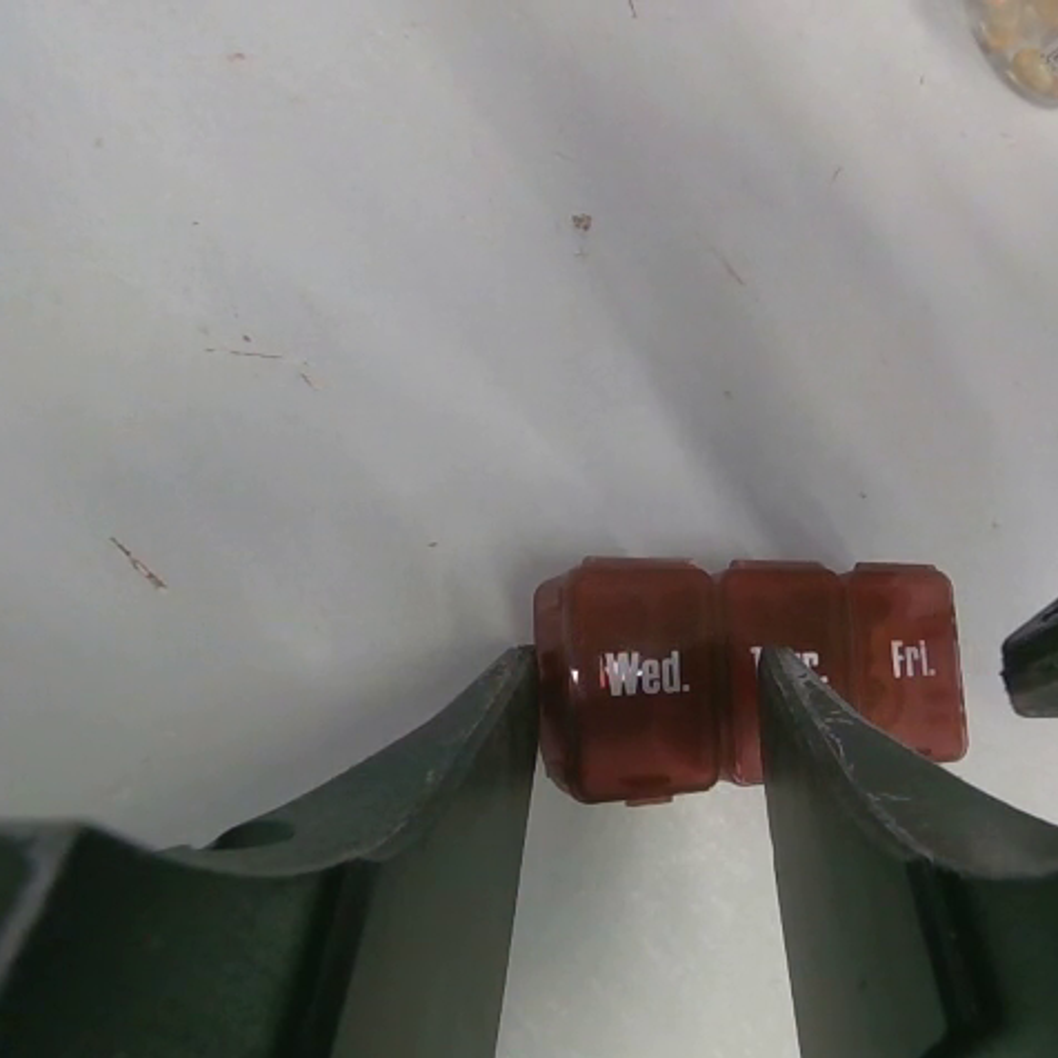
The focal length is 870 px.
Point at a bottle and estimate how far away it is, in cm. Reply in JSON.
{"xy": [1056, 50], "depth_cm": 24.0}
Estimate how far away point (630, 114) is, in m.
0.19
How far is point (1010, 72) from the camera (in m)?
0.25
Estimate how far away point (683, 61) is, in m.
0.20
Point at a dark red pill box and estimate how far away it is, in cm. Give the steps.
Position in the image: (645, 643)
Endpoints: (743, 563), (756, 783)
Span in pixels = sqrt((756 - 743)**2 + (783 - 563)**2) = 220 px
Physical span ~ 3.9 cm
Depth = focal length * physical span / span in pixels = 870 * 3.9 / 220 = 15.4 cm
